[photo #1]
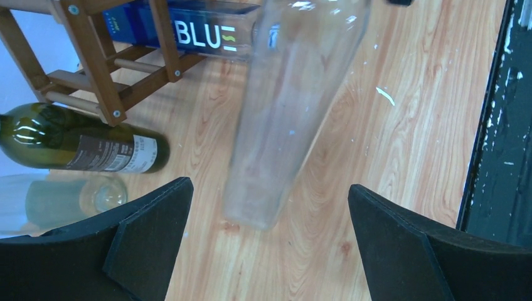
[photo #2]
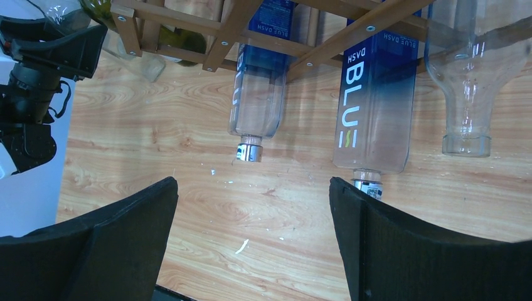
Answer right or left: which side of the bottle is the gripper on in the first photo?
Right.
